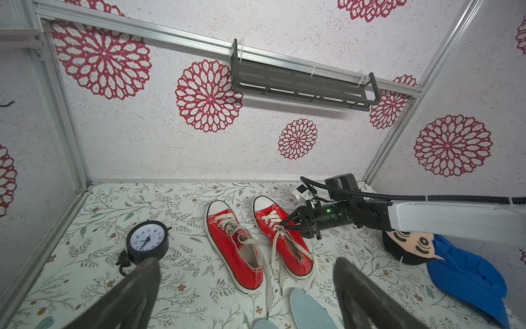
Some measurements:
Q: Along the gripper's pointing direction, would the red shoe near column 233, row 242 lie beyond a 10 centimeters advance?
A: Yep.
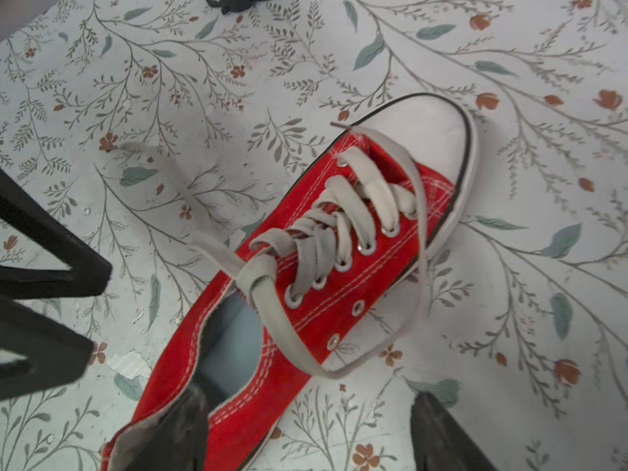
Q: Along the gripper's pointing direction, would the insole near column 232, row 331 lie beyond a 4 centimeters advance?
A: Yep.
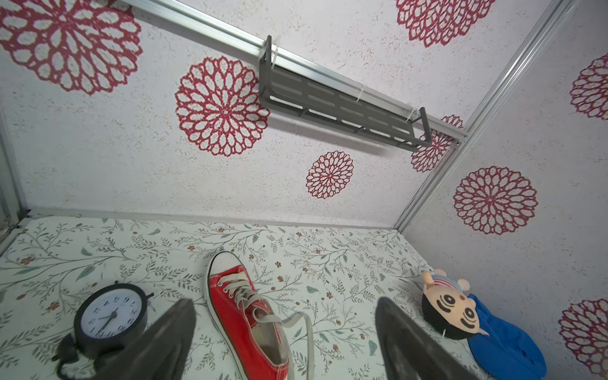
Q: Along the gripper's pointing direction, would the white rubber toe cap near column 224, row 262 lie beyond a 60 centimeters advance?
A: Nope.
